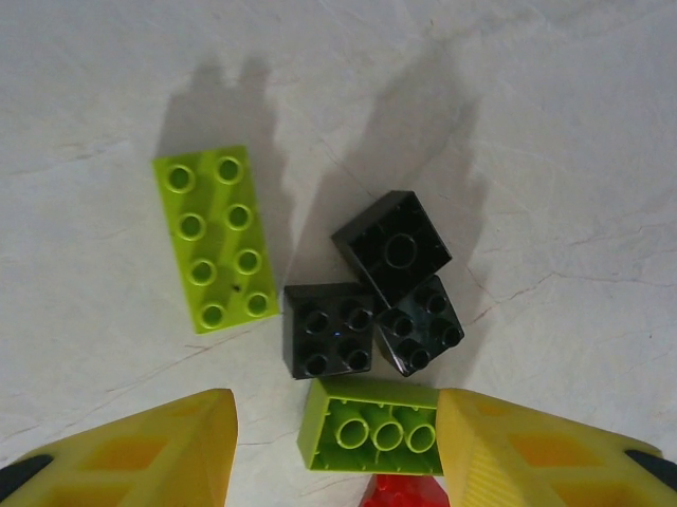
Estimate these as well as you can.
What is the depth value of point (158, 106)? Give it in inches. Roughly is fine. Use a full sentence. The estimated depth of point (158, 106) from the camera is 6in.
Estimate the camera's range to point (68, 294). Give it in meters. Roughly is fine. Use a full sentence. Seen from the camera, point (68, 294) lies at a depth of 0.14m.
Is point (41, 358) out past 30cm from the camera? no
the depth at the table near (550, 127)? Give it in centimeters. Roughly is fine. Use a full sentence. In camera coordinates, the table near (550, 127) has a depth of 19cm.
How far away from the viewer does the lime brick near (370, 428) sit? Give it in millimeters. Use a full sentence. The depth of the lime brick near (370, 428) is 168mm.
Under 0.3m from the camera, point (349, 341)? yes
